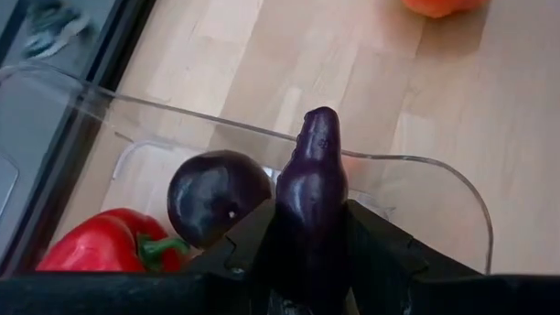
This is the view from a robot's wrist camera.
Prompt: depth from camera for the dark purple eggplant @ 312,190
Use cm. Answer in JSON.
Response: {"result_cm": 9.5}

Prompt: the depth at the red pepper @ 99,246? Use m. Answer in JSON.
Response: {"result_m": 0.167}

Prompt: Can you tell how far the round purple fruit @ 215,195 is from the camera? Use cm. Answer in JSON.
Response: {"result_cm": 18.1}

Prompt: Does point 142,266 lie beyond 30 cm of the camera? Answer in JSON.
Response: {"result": false}

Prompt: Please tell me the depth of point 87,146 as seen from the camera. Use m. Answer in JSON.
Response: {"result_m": 0.254}

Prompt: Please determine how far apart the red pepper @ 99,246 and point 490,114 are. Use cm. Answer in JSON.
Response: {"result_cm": 28.7}

